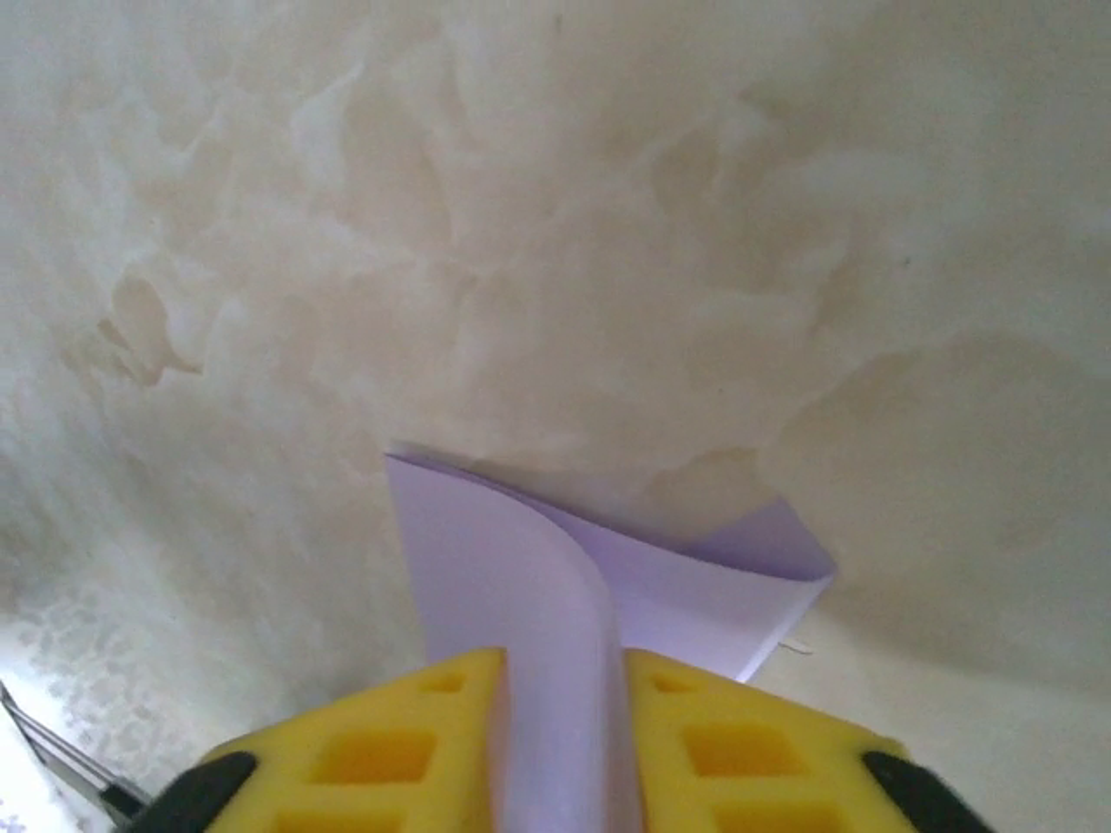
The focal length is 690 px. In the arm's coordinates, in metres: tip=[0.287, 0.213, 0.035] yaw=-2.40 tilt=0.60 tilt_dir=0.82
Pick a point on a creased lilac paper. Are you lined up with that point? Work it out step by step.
Creased lilac paper: at (511, 571)
Where the gripper would land if it went straight down: (639, 586)
Offset right in the picture ~ -0.026 m
Offset up in the picture ~ -0.009 m, after correcting for the viewing angle (in raw pixels, the point is above the landing spot)
Picture right, in the arm's axes = (cos(yaw), sin(yaw)) = (cos(-2.40), sin(-2.40)) = (-0.737, -0.675)
Picture up, in the arm's axes = (-sin(yaw), cos(yaw)) = (0.675, -0.737)
Move = offset right * picture right + offset up * picture up = -0.026 * (-0.737, -0.675) + (-0.009) * (0.675, -0.737) = (0.013, 0.024) m
Goal = tip + move = (0.287, 0.213) + (0.013, 0.024) = (0.300, 0.237) m
Distance to move = sqrt(0.013**2 + 0.024**2) = 0.027 m
Lined up (within 0.02 m)? 0.027 >= 0.02, so no
